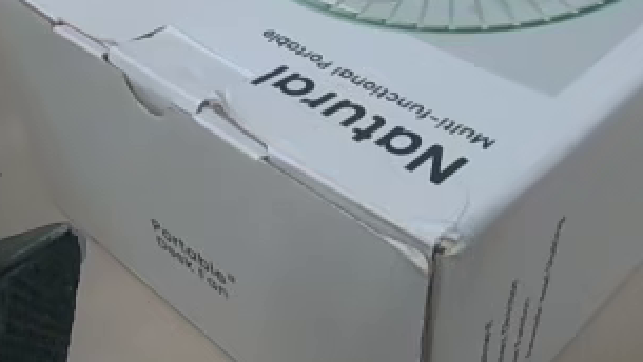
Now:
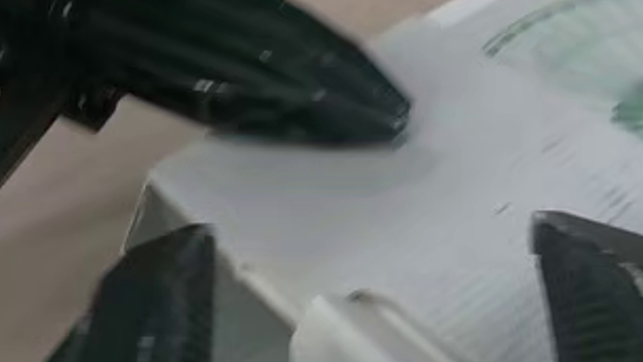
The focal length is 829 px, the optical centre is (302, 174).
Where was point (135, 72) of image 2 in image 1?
moved
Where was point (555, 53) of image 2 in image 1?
out of view
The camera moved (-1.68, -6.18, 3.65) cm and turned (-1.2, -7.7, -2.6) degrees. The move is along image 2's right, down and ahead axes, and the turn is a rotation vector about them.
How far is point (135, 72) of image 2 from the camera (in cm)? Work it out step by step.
Same point in image 1: it moved, so can't triangulate
Depth: about 17.1 cm
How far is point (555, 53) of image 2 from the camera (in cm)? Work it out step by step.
Same point in image 1: out of view, so can't triangulate
Depth: about 20.3 cm
